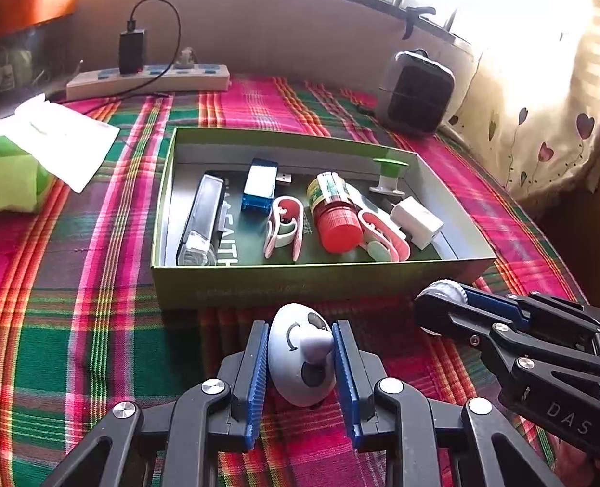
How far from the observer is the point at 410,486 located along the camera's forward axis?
4.1 centimetres

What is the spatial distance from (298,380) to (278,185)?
17.5 centimetres

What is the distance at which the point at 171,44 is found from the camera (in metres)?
0.448

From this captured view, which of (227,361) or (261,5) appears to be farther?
(261,5)

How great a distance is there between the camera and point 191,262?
0.147m

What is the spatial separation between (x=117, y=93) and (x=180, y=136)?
236 mm

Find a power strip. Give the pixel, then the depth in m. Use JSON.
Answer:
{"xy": [146, 75], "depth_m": 0.337}

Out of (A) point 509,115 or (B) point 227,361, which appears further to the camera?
(A) point 509,115

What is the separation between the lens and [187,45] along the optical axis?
458 mm

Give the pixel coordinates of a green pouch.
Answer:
(0, 182)

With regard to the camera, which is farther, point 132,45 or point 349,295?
point 132,45

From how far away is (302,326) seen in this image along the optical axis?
0.117m

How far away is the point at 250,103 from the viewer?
378 millimetres

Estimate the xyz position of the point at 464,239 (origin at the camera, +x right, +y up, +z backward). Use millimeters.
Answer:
(148, 5, -237)

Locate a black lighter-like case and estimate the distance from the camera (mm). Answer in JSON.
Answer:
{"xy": [202, 220], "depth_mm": 160}

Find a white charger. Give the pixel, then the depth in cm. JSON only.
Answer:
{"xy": [417, 223], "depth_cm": 23.0}

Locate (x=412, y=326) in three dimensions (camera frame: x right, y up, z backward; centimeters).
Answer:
(7.5, -5.5, -18.2)

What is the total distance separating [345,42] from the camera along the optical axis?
1.666 ft

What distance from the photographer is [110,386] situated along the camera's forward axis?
0.110 meters

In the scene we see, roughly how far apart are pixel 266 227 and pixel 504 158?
2.105 feet

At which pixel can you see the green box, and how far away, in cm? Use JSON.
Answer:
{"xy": [323, 275], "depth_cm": 15.4}

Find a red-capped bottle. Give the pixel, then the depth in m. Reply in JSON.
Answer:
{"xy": [335, 215], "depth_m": 0.192}

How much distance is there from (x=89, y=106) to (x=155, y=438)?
0.416m
